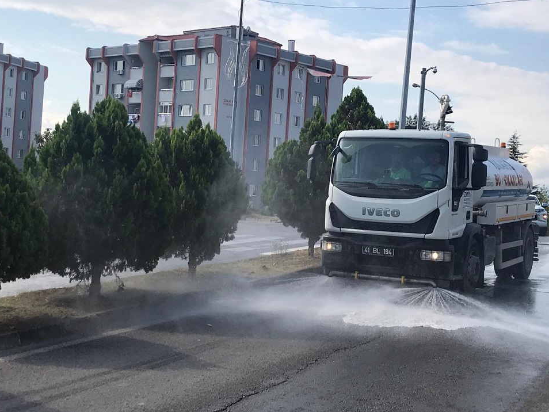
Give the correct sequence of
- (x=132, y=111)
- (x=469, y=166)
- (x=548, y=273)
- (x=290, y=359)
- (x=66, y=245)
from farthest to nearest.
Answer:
(x=132, y=111)
(x=548, y=273)
(x=469, y=166)
(x=66, y=245)
(x=290, y=359)

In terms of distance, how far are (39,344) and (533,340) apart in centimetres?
579

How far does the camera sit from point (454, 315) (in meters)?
9.92

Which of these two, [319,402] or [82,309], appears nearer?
[319,402]

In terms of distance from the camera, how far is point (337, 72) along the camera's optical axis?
71.0m

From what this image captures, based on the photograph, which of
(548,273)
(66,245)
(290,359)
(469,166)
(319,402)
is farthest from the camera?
(548,273)

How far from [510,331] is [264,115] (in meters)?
55.4

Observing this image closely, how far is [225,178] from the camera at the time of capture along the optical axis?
37.9 feet

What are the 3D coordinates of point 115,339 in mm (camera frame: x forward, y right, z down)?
(7687, -1742, 1470)

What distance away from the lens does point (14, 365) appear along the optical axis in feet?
21.2

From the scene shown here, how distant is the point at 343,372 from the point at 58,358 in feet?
9.00

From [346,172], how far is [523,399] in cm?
527

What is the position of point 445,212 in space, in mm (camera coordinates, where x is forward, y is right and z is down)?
(9857, 2429, 94)

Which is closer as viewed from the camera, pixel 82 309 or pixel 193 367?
pixel 193 367

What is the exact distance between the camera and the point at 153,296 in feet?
32.5

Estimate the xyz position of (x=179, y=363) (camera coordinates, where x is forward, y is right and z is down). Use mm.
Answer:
(6721, -909, 1512)

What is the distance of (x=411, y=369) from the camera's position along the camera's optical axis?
22.4 ft

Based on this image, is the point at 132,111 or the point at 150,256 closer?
the point at 150,256

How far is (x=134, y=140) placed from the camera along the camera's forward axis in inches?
356

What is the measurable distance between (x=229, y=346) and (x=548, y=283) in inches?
364

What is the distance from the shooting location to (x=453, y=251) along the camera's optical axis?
987 cm

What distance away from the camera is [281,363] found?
6.81 m

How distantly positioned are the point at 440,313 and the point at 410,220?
1.41 metres
